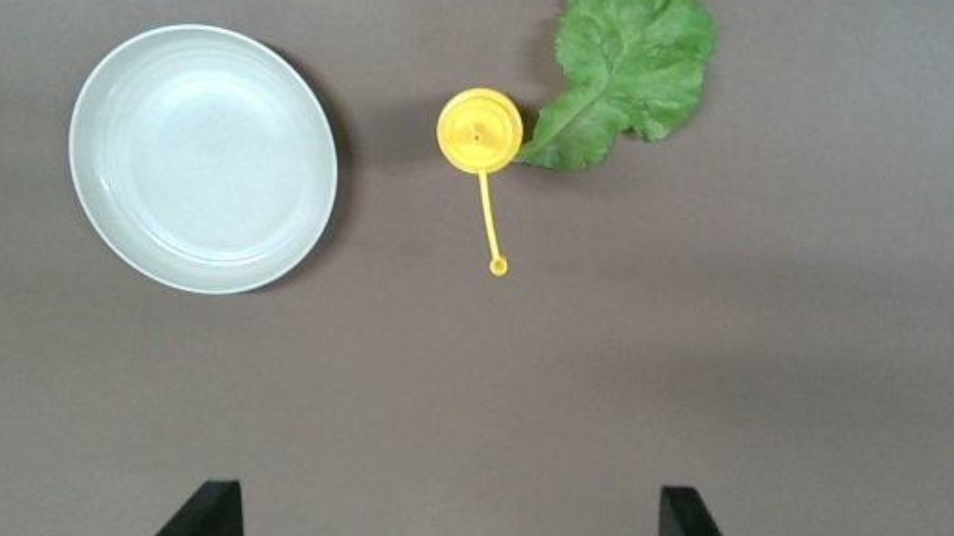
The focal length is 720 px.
To end up at the yellow squeeze bottle at column 479, row 131, should the lettuce leaf at column 628, row 65 be nudged left or right? Answer: Left
Take the lettuce leaf at column 628, row 65 as the reference point: in the frame, is the beige plate at column 205, row 157 up or down from it? Answer: Down
Relative to the beige plate at column 205, row 157, is the gripper positioned on the left or the right in this image? Answer: Right
